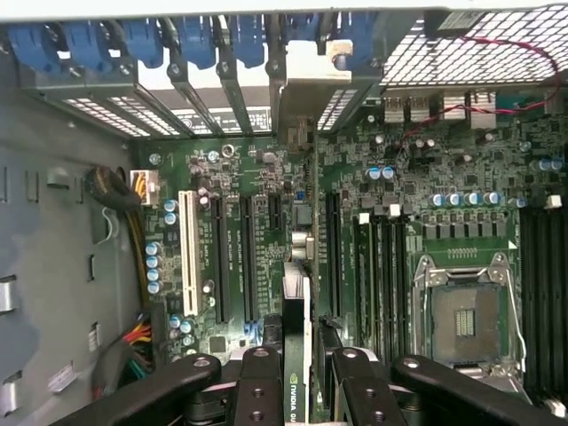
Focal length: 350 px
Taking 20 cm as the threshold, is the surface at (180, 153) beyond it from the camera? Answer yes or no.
Yes.
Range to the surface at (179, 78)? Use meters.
0.144 m.
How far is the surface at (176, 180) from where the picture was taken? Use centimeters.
25.1 cm.
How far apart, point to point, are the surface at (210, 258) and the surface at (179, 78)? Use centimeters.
13.8 cm.
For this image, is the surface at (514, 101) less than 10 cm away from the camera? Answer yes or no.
No.
